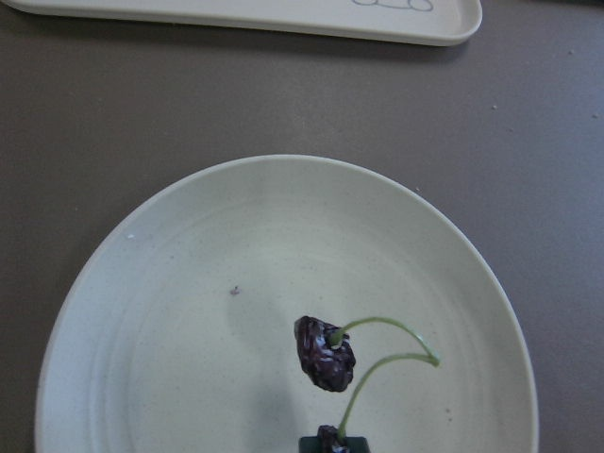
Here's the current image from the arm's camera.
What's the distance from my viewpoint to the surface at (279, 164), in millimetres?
Approx. 208 mm.
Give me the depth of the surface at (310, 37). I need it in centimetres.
Approx. 28 cm.
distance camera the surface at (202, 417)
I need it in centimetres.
Approx. 18 cm.
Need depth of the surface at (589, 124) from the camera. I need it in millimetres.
Approx. 295 mm.
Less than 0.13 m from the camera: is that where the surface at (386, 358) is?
No.
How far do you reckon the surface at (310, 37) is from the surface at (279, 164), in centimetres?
Approx. 11 cm.
